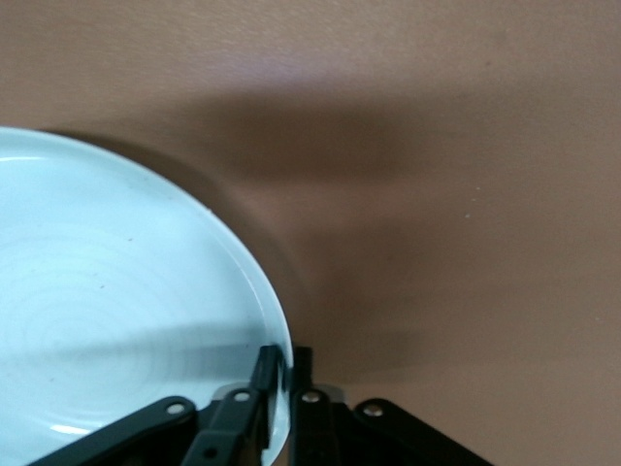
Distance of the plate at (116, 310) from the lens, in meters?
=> ~0.137m
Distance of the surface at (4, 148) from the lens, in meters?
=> ~0.113m
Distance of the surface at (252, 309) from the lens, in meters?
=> ~0.141m
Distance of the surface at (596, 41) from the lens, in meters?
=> ~0.117m
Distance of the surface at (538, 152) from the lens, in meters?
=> ~0.129m
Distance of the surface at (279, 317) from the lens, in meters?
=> ~0.142m
